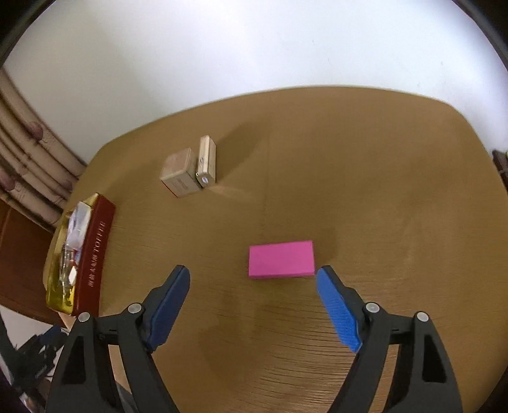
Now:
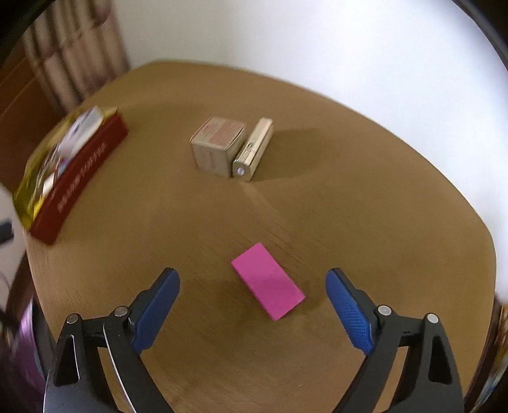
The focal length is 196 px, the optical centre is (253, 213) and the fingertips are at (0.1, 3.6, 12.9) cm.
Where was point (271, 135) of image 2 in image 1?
[214, 146]
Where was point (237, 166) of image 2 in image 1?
[200, 178]
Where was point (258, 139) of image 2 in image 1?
[205, 152]
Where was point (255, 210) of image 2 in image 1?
[233, 201]
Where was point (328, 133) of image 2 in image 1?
[255, 119]
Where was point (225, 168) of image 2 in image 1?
[194, 184]
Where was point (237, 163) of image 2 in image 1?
[199, 175]
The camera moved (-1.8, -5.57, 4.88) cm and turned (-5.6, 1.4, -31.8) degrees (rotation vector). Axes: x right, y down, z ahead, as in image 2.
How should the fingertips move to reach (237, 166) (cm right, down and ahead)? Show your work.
Same point in image 1: (200, 178)
Lens distortion: small
With the camera's turn undone = (200, 178) rotated by (5.6, -1.4, 31.8) degrees = (226, 133)
Shift in y = 133 - 166 = -33 px
Pixels from centre = 133 - 213 = -80 px
Depth = (focal length * move down - pixels from centre * move ahead) / shift = (196 * (-5.57) - (-80) * 4.88) / (-33) = (-1091.72 - (-390.4)) / (-33) = -701.32 / (-33) = 21.3 cm
Right of the camera = (x - centre x) * depth / focal length = (237 - 253) * 21.3 / 196 = -1.7 cm
Down from the camera = (y - centre y) * depth / focal length = (166 - 213) * 21.3 / 196 = -5.1 cm
Offset = (right, down, depth) - fingertips = (-1.7, -5.1, 21.3) - (0.1, 3.6, 12.9) = (-1.8, -8.7, 8.4) cm
Between the fingers? no
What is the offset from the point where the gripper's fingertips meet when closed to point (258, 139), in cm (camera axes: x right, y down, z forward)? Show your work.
Same point in image 1: (205, 152)
Lens distortion: small
With the camera's turn undone = (205, 152) rotated by (5.6, -1.4, 31.8) degrees = (245, 112)
Shift in y = 112 - 139 = -27 px
Pixels from centre = 112 - 213 = -101 px
Depth = (focal length * move down - pixels from centre * move ahead) / shift = (196 * (-5.57) - (-101) * 4.88) / (-27) = (-1091.72 - (-492.88)) / (-27) = -598.84 / (-27) = 22.2 cm
Right of the camera ≈ 0.6 cm
Down from the camera ≈ -8.8 cm
Offset = (right, down, depth) - fingertips = (0.6, -8.8, 22.2) - (0.1, 3.6, 12.9) = (0.5, -12.4, 9.3) cm
Between the fingers? no
